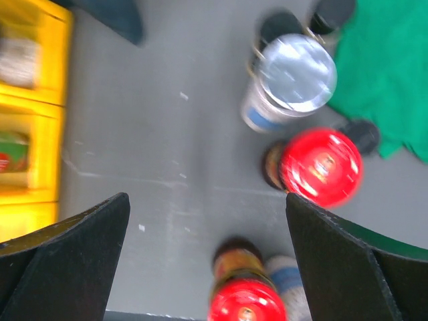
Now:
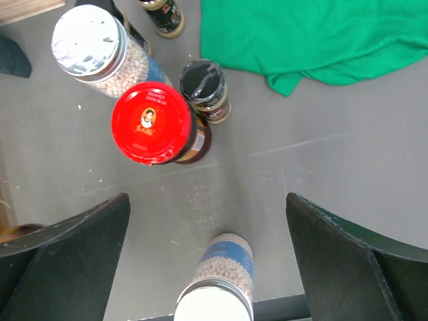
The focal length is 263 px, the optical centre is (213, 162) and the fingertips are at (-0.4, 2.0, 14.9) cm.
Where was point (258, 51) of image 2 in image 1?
[378, 111]
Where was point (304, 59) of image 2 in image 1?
[415, 134]
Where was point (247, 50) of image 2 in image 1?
[369, 106]
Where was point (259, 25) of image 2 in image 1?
[387, 88]
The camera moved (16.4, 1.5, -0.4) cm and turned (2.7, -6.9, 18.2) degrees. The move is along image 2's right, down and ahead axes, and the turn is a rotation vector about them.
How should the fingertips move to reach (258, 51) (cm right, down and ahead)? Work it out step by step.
Same point in image 1: (378, 111)
Lens distortion: small
Without the rotation = (378, 111) rotated by (-2.7, 6.9, -18.2) degrees = (398, 62)
Shift in x = 398 - 258 = 140 px
Pixels from centre = 398 - 213 = 185 px
Depth = (focal length * move right - pixels from centre * move ahead) / shift = (263 * 16.4 - 185 * (-0.4)) / 140 = (4313.2 - (-74)) / 140 = 4387.2 / 140 = 31.3 cm
Right of the camera = (x - centre x) * depth / focal length = (258 - 213) * 31.3 / 263 = 5.4 cm
Down from the camera = (y - centre y) * depth / focal length = (51 - 162) * 31.3 / 263 = -13.2 cm
From the fingertips = (right, down, depth) - fingertips = (5.4, -13.2, 31.3) - (-0.4, 2.0, 14.9) = (5.8, -15.2, 16.4) cm
Between the fingers? no
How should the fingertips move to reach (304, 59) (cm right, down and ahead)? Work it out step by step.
Same point in image 1: (415, 134)
Lens distortion: small
Without the rotation = (415, 134) rotated by (-2.7, 6.9, -18.2) degrees = (448, 71)
Shift in x = 448 - 304 = 144 px
Pixels from centre = 448 - 213 = 235 px
Depth = (focal length * move right - pixels from centre * move ahead) / shift = (263 * 16.4 - 235 * (-0.4)) / 144 = (4313.2 - (-94)) / 144 = 4407.2 / 144 = 30.6 cm
Right of the camera ≈ 10.7 cm
Down from the camera ≈ -12.2 cm
From the fingertips = (right, down, depth) - fingertips = (10.7, -12.2, 30.6) - (-0.4, 2.0, 14.9) = (11.1, -14.2, 15.7) cm
Between the fingers? no
